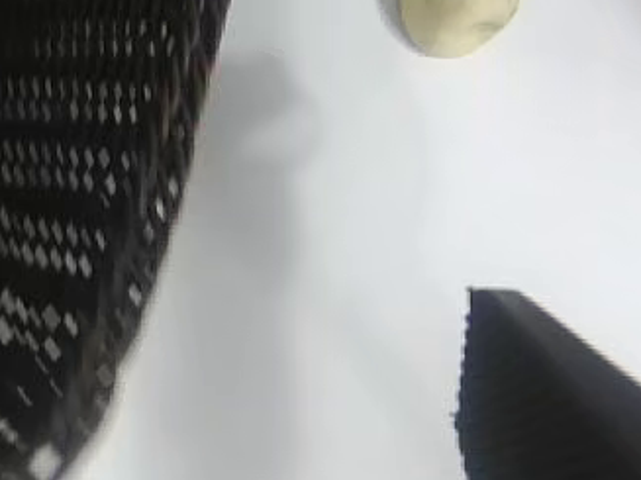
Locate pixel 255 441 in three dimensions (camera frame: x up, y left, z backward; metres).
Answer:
(-0.088, 0.029, -0.455)

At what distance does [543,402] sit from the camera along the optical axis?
10.4cm

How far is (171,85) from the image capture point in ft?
0.965

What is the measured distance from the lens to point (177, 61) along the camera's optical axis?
0.970ft

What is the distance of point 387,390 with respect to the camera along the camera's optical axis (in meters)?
0.512

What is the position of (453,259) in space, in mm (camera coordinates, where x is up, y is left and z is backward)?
(-10, -70, -548)

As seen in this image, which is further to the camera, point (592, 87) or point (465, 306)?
point (592, 87)

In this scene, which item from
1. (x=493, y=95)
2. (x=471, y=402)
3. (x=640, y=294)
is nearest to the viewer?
(x=471, y=402)

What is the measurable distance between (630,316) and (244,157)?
0.322 meters

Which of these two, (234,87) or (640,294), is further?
(640,294)

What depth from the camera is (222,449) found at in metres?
0.443

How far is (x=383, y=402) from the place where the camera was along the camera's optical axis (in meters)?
0.510

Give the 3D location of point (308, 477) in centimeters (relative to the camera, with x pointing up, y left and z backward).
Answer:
(-10.7, 0.6, -47.7)

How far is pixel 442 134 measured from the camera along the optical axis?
1.784ft

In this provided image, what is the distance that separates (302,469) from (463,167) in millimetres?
185

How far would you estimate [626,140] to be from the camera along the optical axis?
0.668 metres

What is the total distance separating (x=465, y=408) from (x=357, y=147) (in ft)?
1.240

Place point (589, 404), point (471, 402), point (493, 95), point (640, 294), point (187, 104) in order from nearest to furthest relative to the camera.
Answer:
point (589, 404) → point (471, 402) → point (187, 104) → point (493, 95) → point (640, 294)

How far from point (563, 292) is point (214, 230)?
0.259 m

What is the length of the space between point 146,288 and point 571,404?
0.199 m

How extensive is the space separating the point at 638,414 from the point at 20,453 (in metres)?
0.202

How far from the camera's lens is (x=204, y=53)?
0.301 meters

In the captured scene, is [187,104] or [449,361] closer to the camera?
[187,104]
